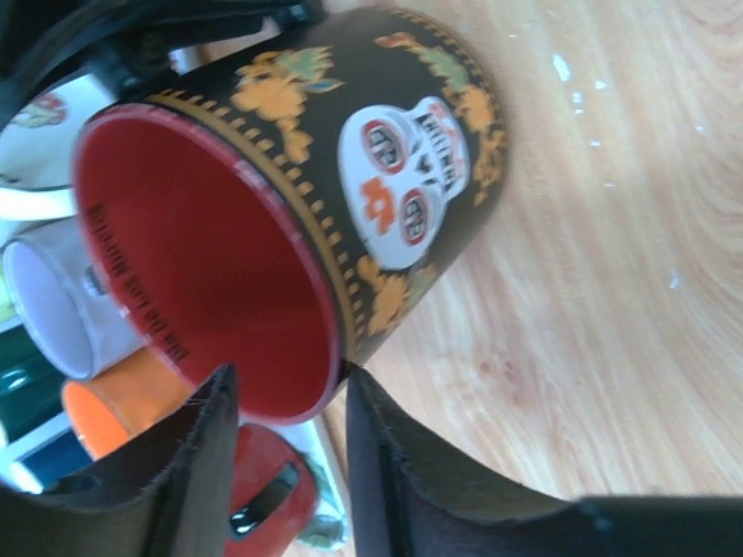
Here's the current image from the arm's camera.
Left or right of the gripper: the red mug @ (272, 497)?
Left
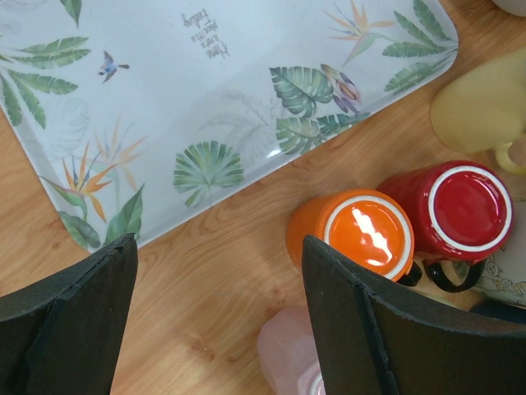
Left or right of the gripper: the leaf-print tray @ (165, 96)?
Left
